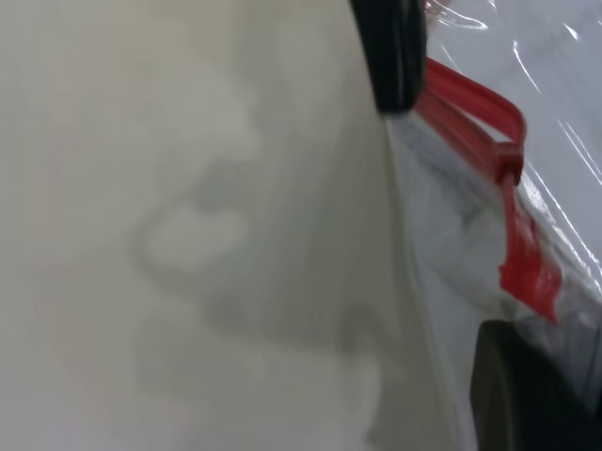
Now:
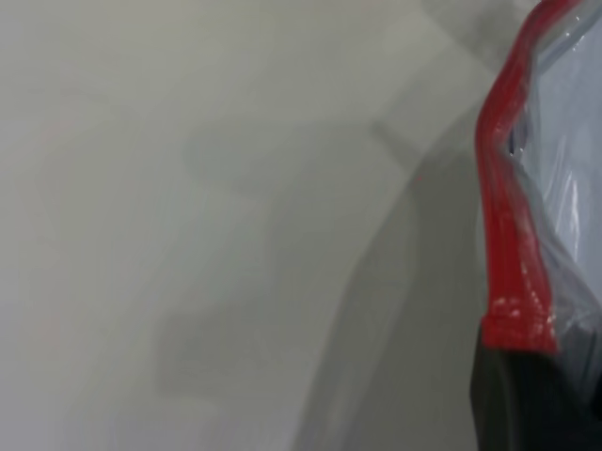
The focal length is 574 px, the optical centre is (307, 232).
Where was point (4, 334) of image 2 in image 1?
out of view
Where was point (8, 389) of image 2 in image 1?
out of view
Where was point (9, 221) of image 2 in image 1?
out of view
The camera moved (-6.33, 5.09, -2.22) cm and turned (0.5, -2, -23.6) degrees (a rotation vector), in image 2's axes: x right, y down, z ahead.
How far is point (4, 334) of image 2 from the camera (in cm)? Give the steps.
Match in image 1: out of view, so can't triangulate
Estimated depth ≈ 18.2 cm
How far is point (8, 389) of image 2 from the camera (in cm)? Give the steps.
Match in image 1: out of view, so can't triangulate
Estimated depth ≈ 17.5 cm
